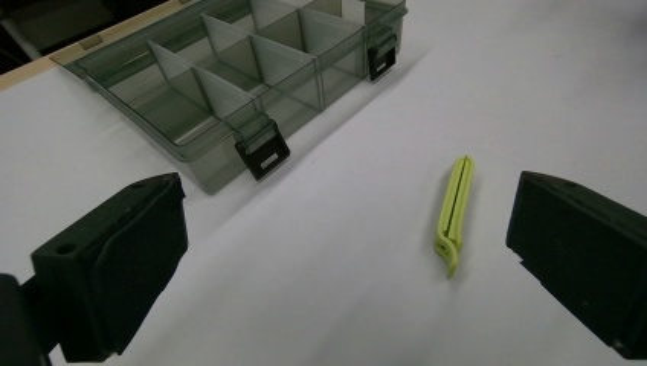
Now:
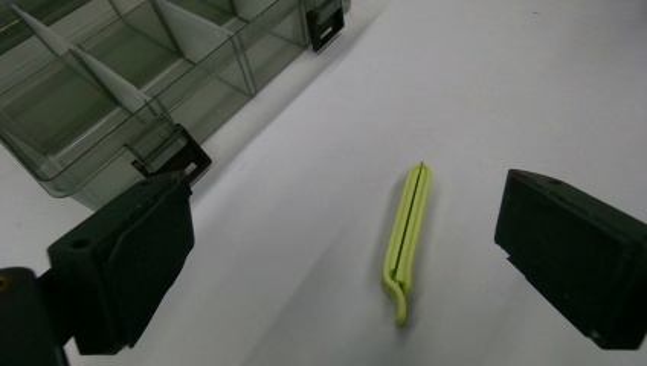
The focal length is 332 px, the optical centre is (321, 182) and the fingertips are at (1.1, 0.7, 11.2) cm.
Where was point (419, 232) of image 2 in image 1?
[466, 205]
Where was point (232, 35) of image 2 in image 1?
[315, 58]
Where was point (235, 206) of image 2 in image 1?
[309, 188]
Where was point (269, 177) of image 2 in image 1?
[336, 168]
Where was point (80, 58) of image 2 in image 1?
[196, 74]
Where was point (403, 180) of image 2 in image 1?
[450, 169]
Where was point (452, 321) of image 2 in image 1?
[498, 277]
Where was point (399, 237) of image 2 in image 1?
[449, 206]
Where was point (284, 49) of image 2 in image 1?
[345, 79]
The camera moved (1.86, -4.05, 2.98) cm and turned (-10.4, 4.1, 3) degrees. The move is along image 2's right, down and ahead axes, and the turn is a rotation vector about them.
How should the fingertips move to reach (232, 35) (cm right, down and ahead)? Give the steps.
In image 1: (315, 58)
Lens distortion: small
Corrected for the turn = (315, 58) rotated by (10.4, -4.1, -3) degrees = (281, -16)
Parallax in y = -16 - 35 = -51 px
Pixels from centre = -16 - 182 = -198 px
Depth = (focal length · move down - pixels from centre · move ahead) / parallax = (332 · (-4.05) - (-198) · 2.98) / (-51) = (-1344.6 - (-590.04)) / (-51) = -754.56 / (-51) = 14.8 cm
Right of the camera = (x - centre x) · depth / focal length = (232 - 321) · 14.8 / 332 = -4.0 cm
Down from the camera = (y - centre y) · depth / focal length = (35 - 182) · 14.8 / 332 = -6.6 cm
From the fingertips = (right, down, depth) - fingertips = (-4.0, -6.6, 14.8) - (1.1, 0.7, 11.2) = (-5.1, -7.3, 3.6) cm
Would closing now pinch that exact spot? no
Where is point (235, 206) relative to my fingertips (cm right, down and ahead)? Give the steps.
In image 1: (309, 188)
Lens distortion: small
Corrected for the turn = (309, 188) rotated by (10.4, -4.1, -3) degrees = (283, 128)
Parallax in y = 128 - 206 = -78 px
Pixels from centre = 128 - 182 = -54 px
Depth = (focal length · move down - pixels from centre · move ahead) / parallax = (332 · (-4.05) - (-54) · 2.98) / (-78) = (-1344.6 - (-160.92)) / (-78) = -1183.68 / (-78) = 15.2 cm
Right of the camera = (x - centre x) · depth / focal length = (235 - 321) · 15.2 / 332 = -3.9 cm
Down from the camera = (y - centre y) · depth / focal length = (206 - 182) · 15.2 / 332 = 1.1 cm
From the fingertips = (right, down, depth) - fingertips = (-3.9, 1.1, 15.2) - (1.1, 0.7, 11.2) = (-5.0, 0.4, 4.0) cm
Would closing now pinch that exact spot? no
